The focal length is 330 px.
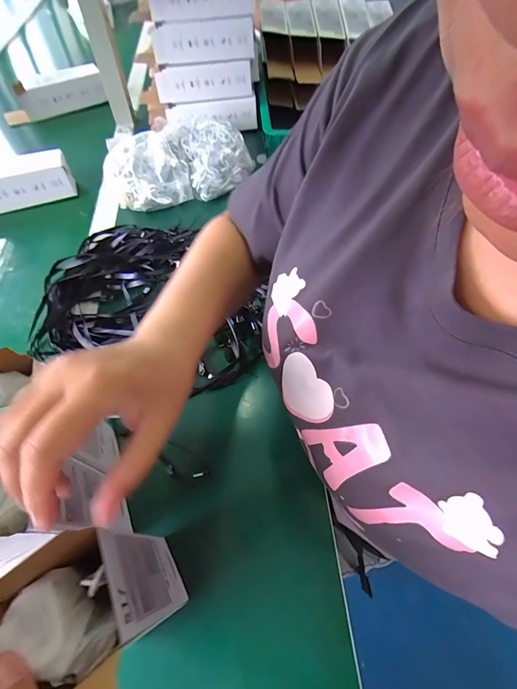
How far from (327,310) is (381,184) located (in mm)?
86

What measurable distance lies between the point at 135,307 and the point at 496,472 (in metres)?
0.450

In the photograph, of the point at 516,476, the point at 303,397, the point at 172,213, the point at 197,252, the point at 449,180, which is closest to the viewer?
the point at 516,476

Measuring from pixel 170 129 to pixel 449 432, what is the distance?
71.6cm

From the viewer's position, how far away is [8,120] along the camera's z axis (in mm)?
775

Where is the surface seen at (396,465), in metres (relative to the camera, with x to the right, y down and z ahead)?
(0.081, 0.071, 0.191)

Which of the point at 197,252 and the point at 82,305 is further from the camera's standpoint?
the point at 82,305

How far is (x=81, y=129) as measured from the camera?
86.4cm

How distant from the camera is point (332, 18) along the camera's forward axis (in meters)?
0.701

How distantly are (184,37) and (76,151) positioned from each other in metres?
0.494

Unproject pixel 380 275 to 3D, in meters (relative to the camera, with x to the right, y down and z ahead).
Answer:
(0.077, -0.044, 0.208)

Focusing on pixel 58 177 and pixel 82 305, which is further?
pixel 58 177

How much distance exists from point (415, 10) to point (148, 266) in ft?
1.422

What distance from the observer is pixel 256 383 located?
0.447 metres

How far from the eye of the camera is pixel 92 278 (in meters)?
0.496

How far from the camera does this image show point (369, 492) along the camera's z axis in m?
0.206

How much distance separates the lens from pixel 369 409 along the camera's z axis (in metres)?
0.206

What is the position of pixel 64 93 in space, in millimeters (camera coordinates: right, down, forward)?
(-454, -586, 761)

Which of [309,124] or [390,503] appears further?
[309,124]

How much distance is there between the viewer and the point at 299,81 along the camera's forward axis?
0.734 meters

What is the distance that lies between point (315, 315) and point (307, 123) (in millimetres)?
153

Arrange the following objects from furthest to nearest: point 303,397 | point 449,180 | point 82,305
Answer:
point 82,305
point 303,397
point 449,180

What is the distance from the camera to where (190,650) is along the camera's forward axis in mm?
327
